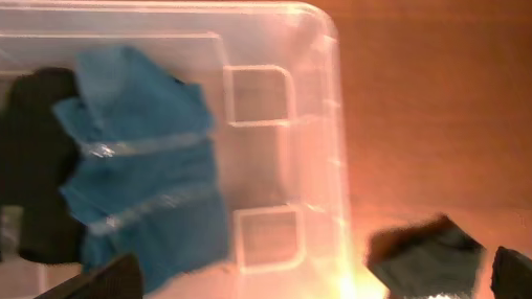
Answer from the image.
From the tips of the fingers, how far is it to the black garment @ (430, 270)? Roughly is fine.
about 384 millimetres

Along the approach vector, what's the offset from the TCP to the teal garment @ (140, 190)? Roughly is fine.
about 200 millimetres

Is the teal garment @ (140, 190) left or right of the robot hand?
left

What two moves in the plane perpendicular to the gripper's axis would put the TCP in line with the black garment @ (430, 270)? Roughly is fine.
157 millimetres right, 245 millimetres down

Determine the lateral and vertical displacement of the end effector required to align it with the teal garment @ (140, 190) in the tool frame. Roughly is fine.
155 millimetres left, 99 millimetres down

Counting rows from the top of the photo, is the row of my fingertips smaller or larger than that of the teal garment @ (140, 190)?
larger

